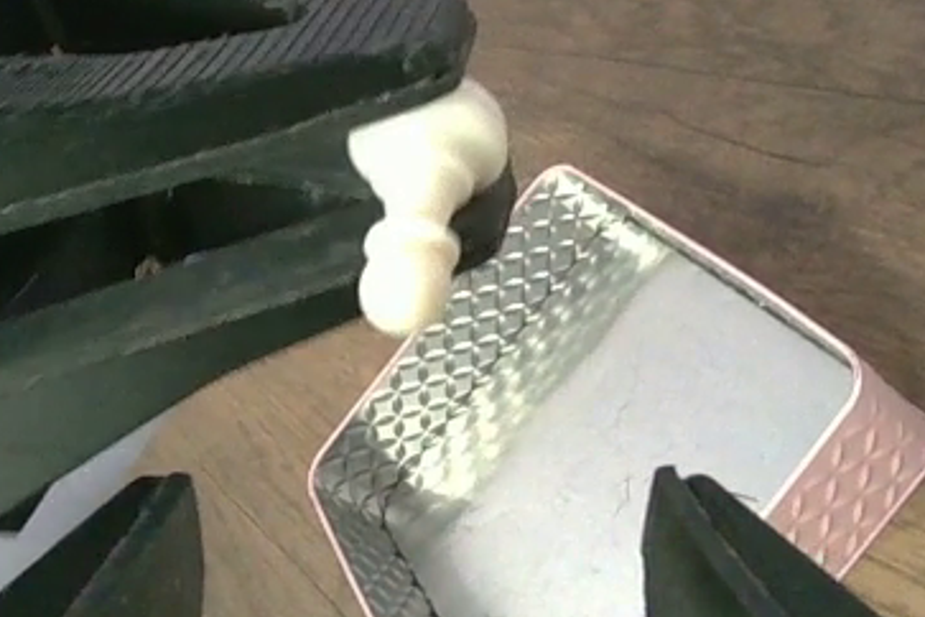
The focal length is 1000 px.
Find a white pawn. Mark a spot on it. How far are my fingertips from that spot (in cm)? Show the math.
Where the fingertips would meet: pixel (421, 535), depth ≈ 9.5 cm
White pawn: pixel (429, 156), depth ≈ 9.3 cm
Ahead = object depth - fingertip depth = 9.3 - 9.5 = -0.2 cm
Right of the fingertips ≈ 0.1 cm
Down from the fingertips ≈ -3.6 cm
Straight-line distance = sqrt(ahead^2 + right^2 + down^2) = sqrt((-0.2)^2 + 0.1^2 + (-3.6)^2) = 3.6 cm
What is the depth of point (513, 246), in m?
0.417
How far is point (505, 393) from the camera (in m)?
0.425
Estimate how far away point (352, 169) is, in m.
0.100
